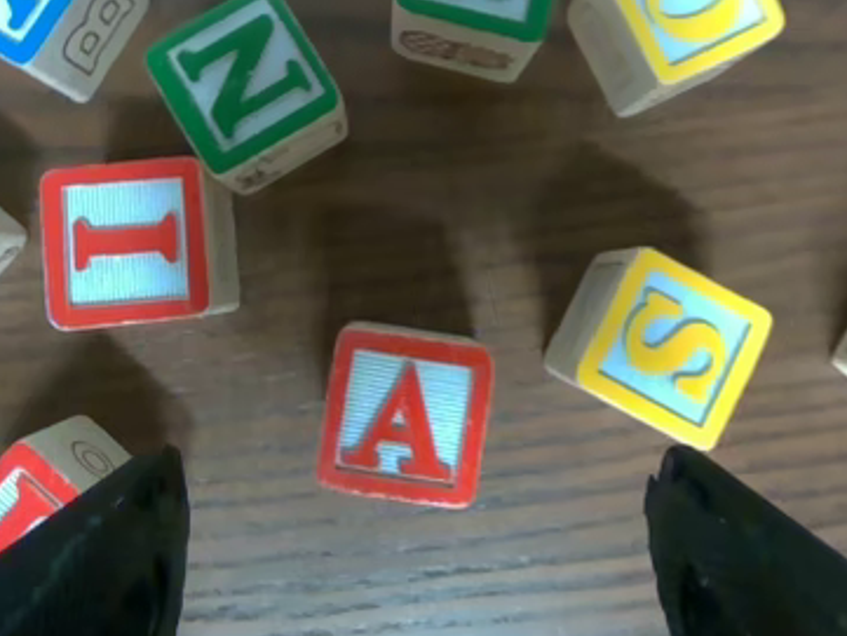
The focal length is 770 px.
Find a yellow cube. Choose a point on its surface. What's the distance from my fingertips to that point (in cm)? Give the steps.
Where the fingertips would meet: pixel (403, 491), depth ~ 9.5 cm
Yellow cube: pixel (658, 339), depth ~ 14.4 cm
Ahead = object depth - fingertip depth = 14.4 - 9.5 = 4.9 cm
Right of the fingertips ~ 4.8 cm
Down from the fingertips ~ -1.1 cm
Straight-line distance = sqrt(ahead**2 + right**2 + down**2) = sqrt(4.9**2 + 4.8**2 + (-1.1)**2) = 6.9 cm
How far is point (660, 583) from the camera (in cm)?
9.2
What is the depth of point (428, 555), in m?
0.168
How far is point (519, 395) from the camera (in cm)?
17.2
